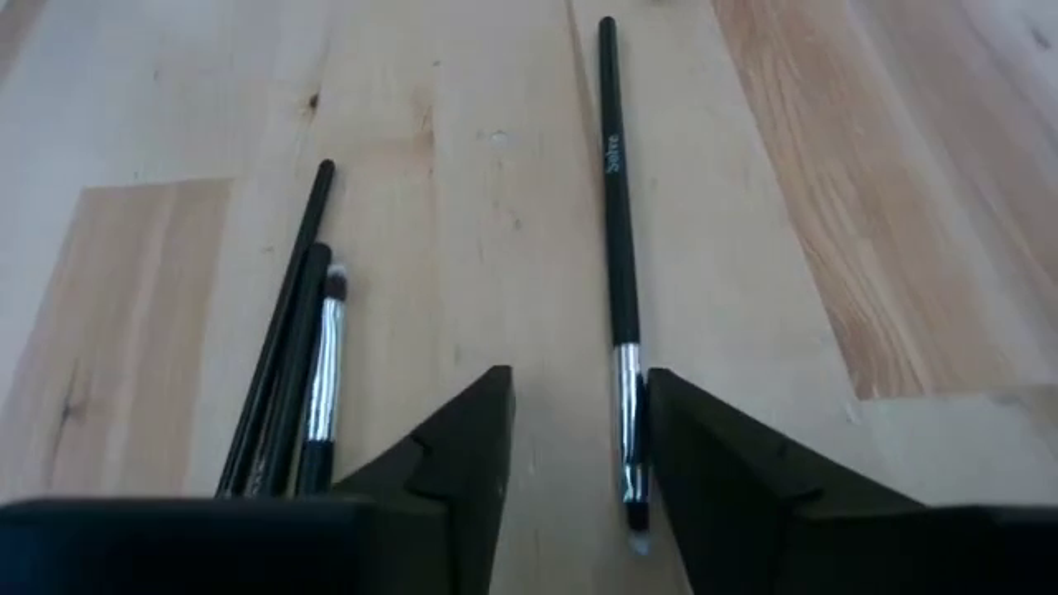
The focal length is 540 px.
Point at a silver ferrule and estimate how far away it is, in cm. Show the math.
Position in the image: (333, 319)
Edge pixels: (320, 439), (333, 299)
Size in pixels = sqrt((333 - 320)**2 + (439 - 299)**2) = 141 px
Actual size ~ 2.5 cm
Depth = focal length * actual size / size in pixels = 540 * 2.5 / 141 = 9.6 cm
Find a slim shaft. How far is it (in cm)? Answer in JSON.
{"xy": [252, 420], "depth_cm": 9.0}
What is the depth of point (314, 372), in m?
0.093
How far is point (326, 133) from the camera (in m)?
0.113
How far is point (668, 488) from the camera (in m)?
0.089
